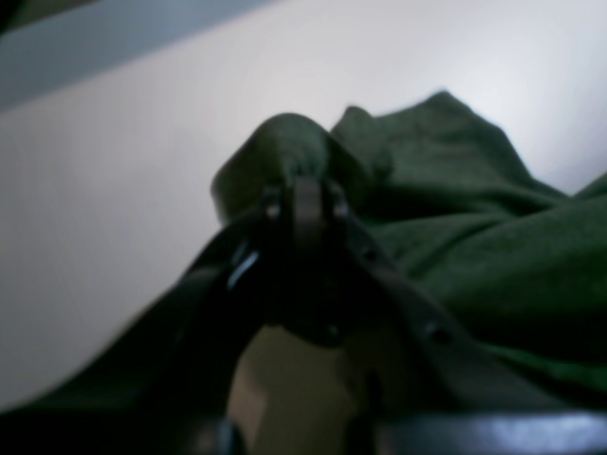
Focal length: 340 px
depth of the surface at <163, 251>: 18.1 centimeters
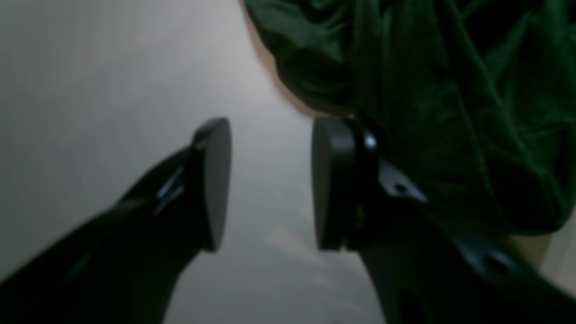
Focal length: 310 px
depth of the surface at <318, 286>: 17.4 centimeters
